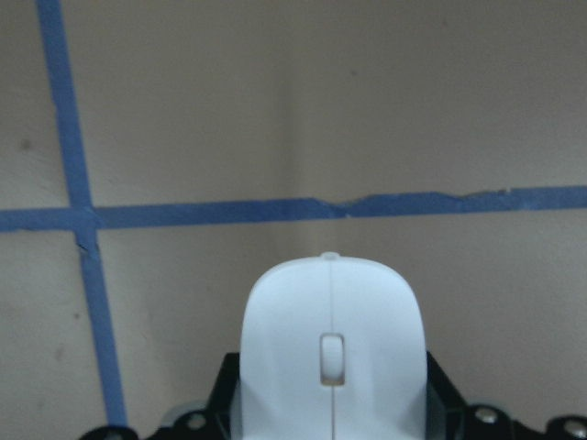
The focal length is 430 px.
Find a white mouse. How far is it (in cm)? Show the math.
Pixel: (333, 347)
Edges: (241, 346), (425, 346)
Span in pixels = 425 - 241 = 184 px
Real span: about 5.6 cm
Distance from the camera = focal length * real span / span in pixels = 430 * 5.6 / 184 = 13.1 cm
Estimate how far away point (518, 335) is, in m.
0.201
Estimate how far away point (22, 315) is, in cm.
20.0
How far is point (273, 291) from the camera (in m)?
0.130
